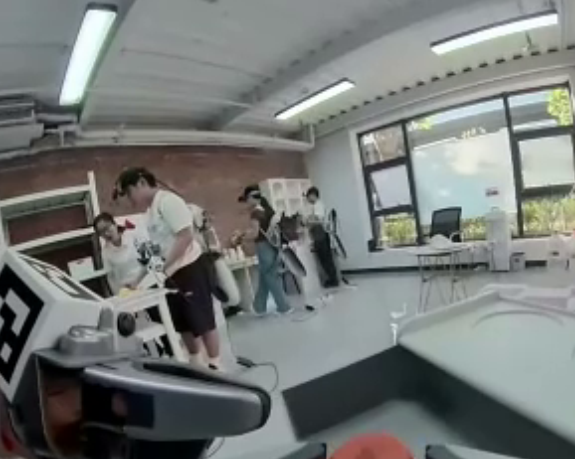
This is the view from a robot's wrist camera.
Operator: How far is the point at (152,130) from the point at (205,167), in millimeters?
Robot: 1016 mm
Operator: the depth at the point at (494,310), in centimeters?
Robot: 24.2 cm
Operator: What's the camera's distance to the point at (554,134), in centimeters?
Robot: 309.4 cm
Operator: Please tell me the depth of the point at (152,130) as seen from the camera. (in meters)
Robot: 3.845 m
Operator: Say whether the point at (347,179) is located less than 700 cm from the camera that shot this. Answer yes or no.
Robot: Yes
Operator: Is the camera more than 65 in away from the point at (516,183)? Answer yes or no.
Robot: Yes
